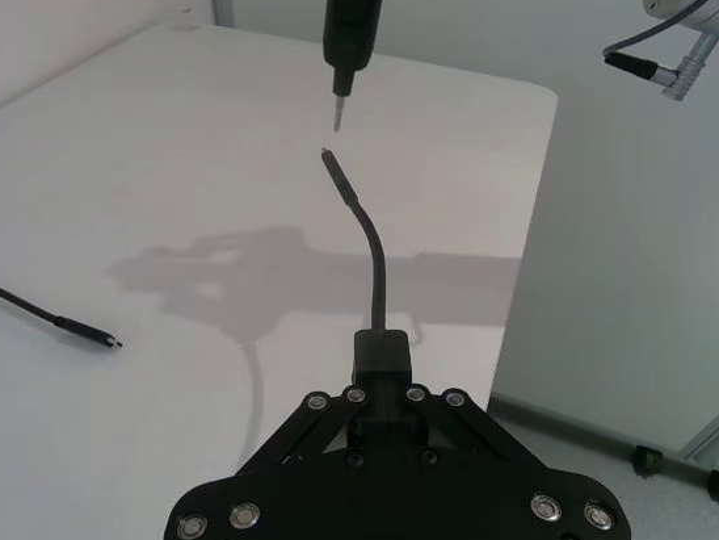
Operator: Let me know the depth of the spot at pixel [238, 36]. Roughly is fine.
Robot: 30 inches.
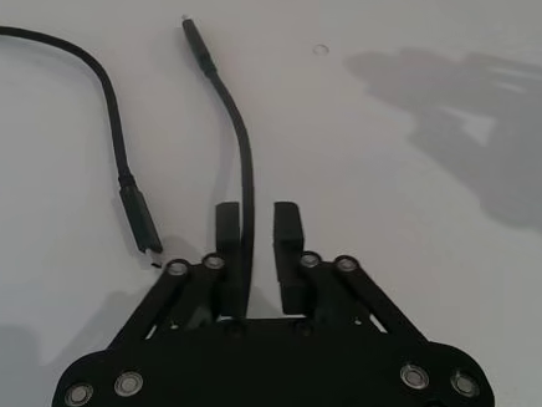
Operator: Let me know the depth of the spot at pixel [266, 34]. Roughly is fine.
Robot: 11 inches.
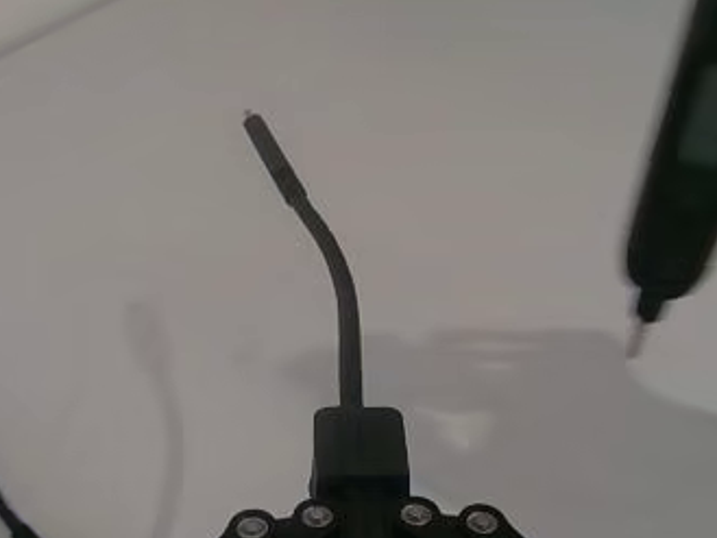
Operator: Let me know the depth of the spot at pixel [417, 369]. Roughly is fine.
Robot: 13 inches.
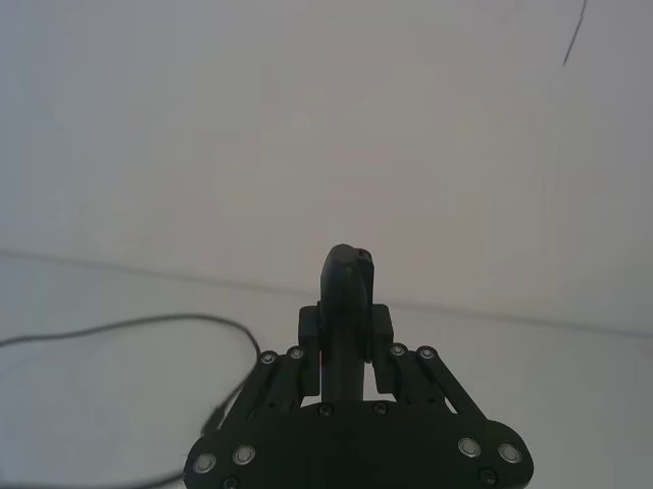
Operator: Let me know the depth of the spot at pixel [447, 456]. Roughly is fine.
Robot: 4 inches.
